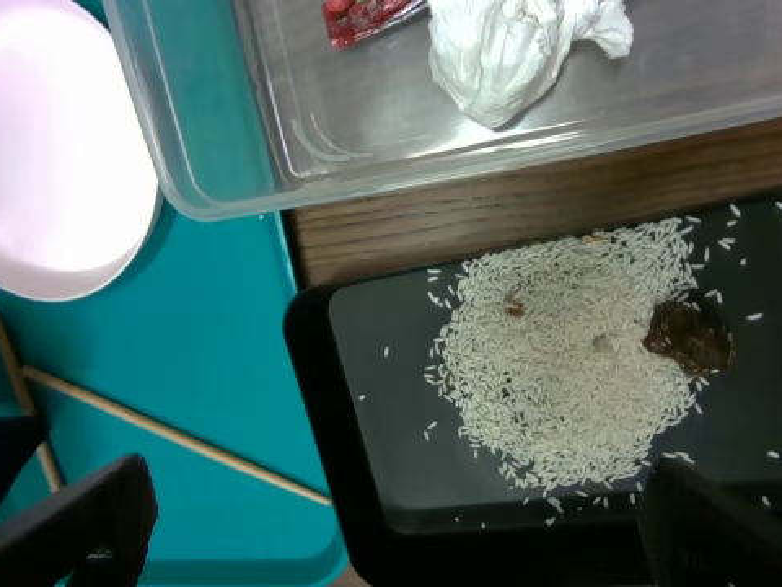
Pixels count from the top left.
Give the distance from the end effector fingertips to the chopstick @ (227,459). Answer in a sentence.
Measured from the fingertips, the chopstick @ (227,459) is 29.6 cm away.
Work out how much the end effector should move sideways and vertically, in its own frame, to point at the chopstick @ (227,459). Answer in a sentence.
Aligning the claw with the chopstick @ (227,459) in the gripper's own frame takes 11.5 cm to the left and 18.0 cm down.
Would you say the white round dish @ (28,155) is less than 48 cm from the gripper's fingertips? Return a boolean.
true
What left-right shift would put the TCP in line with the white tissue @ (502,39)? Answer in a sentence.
The lateral offset of the white tissue @ (502,39) from the gripper fingertips is 4.3 cm to the right.
